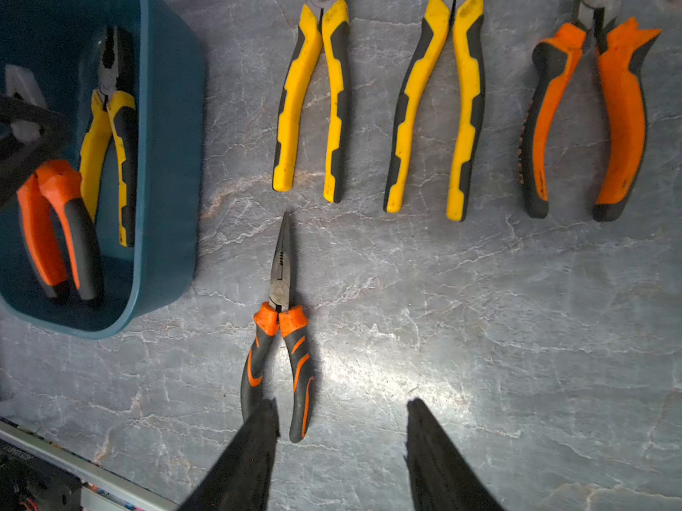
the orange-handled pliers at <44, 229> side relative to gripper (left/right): Left
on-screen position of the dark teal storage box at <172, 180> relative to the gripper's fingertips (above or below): Above
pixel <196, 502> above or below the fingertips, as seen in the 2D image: Below
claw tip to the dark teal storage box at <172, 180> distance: 7.6 inches
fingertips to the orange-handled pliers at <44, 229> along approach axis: 5.3 inches
